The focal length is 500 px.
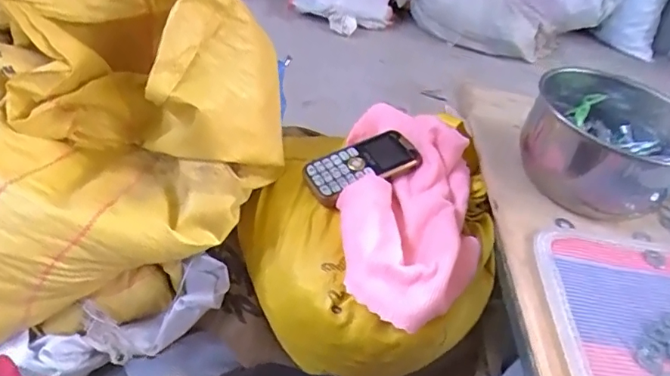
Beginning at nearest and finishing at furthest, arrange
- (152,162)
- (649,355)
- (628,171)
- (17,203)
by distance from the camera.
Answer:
1. (649,355)
2. (17,203)
3. (628,171)
4. (152,162)

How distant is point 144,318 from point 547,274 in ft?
1.406

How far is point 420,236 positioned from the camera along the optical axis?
1.686 ft

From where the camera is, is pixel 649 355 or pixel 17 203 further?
pixel 17 203

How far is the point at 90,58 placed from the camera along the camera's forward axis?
48.0 centimetres

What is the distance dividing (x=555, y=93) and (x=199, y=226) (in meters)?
0.443

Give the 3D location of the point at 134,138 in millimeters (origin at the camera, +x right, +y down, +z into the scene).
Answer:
(-227, -56, 565)

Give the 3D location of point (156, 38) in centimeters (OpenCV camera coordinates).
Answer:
(-19.8, -16.6, 55.5)

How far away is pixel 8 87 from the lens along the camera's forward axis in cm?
45.4

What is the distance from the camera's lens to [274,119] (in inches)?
21.06

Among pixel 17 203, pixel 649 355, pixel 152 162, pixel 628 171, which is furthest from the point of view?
pixel 152 162

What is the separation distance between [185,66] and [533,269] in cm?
34.4

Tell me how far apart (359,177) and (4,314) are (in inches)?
14.74

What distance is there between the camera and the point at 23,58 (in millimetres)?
454

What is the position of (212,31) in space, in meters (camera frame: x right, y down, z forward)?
(-0.112, -0.144, 0.457)

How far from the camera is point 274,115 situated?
0.532 meters

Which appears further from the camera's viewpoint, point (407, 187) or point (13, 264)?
point (407, 187)

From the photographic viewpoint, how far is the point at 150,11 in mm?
511

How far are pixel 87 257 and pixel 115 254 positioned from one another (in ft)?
0.081

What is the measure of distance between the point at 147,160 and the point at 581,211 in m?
0.456

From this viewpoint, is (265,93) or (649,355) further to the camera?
(265,93)

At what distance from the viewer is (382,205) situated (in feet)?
1.668

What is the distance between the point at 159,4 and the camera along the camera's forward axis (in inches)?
20.29
